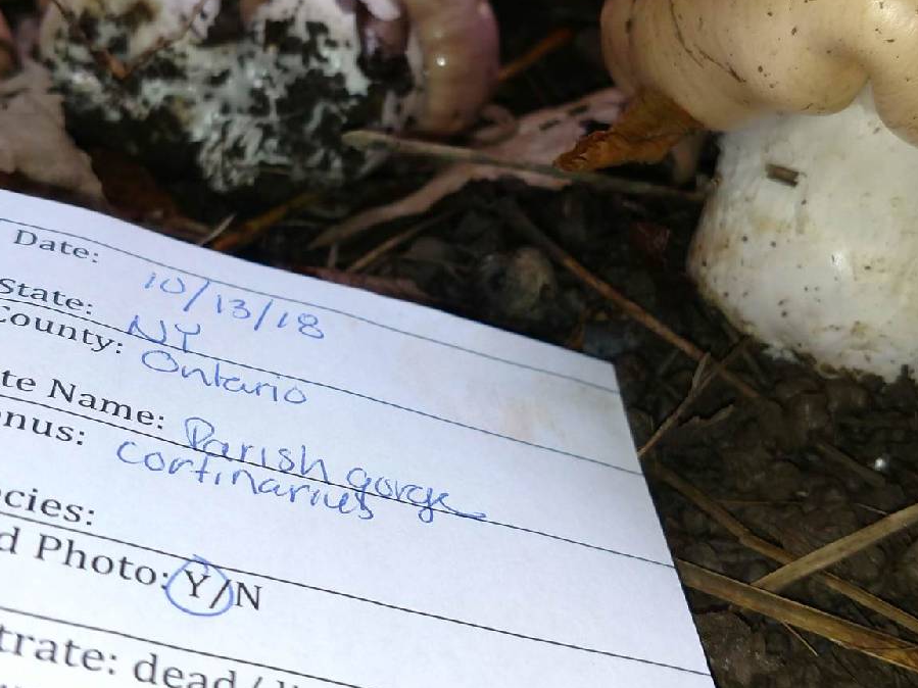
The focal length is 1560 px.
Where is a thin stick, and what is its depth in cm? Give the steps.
Location: (517, 164)
Edge pixels: (347, 135), (703, 200)
Size in the image = sqrt((703 - 347)^2 + (200 - 135)^2) = 362 px
True size ≈ 5.4 cm
Depth = focal length * true size / size in the image = 1560 * 5.4 / 362 = 23.3 cm
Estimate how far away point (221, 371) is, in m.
0.201
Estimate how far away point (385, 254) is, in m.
0.236
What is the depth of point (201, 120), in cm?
23.9
